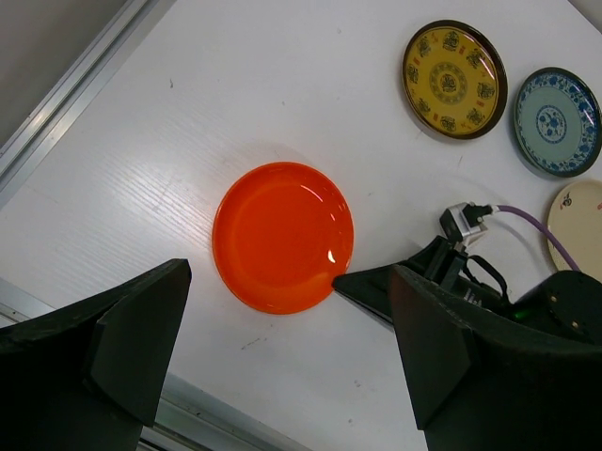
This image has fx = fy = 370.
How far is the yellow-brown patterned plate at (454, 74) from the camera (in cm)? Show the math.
Actual span: about 15.1 cm
Edges: (435, 21), (474, 137)
Span in the image = sqrt((474 - 435)^2 + (137 - 21)^2) = 122 px
Depth = focal length * actual span / span in the image = 370 * 15.1 / 122 = 45.8 cm
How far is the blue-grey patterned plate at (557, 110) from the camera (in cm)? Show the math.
Actual span: about 15.0 cm
Edges: (558, 68), (558, 176)
Span in the image = 176 - 68 = 108 px
Depth = focal length * actual span / span in the image = 370 * 15.0 / 108 = 51.4 cm
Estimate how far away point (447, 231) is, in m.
0.42
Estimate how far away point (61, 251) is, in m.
0.34
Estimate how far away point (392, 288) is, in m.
0.14
